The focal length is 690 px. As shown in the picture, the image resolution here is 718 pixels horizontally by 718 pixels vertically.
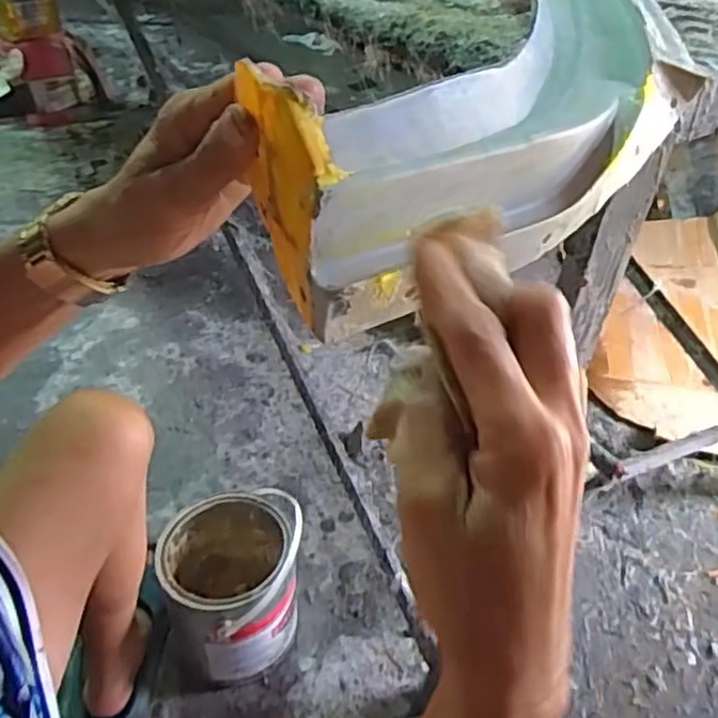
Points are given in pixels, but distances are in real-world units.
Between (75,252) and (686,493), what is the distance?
3.796 feet

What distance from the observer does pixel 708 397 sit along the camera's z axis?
4.313 ft

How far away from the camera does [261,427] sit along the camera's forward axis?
130.4 cm

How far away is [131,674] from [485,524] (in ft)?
2.856

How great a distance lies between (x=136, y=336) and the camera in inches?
59.26

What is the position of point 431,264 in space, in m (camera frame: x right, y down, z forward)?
(0.025, -0.033, 0.236)

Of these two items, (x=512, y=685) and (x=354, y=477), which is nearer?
(x=512, y=685)

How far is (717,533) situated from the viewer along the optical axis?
1.137 metres

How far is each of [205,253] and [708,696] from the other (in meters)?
1.390

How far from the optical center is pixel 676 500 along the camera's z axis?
3.896 feet

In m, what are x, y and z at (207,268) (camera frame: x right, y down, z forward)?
(-0.354, -0.217, 1.683)

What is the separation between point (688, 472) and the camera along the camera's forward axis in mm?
1226

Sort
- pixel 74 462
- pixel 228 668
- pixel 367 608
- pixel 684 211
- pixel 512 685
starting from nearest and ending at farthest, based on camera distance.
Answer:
pixel 512 685 → pixel 74 462 → pixel 228 668 → pixel 367 608 → pixel 684 211

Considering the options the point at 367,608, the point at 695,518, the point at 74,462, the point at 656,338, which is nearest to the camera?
the point at 74,462

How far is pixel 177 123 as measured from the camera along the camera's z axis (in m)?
0.295

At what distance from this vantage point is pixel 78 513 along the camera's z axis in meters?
0.660

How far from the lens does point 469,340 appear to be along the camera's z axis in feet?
0.730

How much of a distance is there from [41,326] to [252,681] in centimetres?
72.7

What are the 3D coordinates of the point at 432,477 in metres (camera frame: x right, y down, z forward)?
(0.024, 0.038, 0.224)

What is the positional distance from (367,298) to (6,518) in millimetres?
487

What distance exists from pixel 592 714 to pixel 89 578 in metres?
0.675

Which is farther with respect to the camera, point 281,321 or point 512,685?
point 281,321

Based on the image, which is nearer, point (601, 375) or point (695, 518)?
point (695, 518)
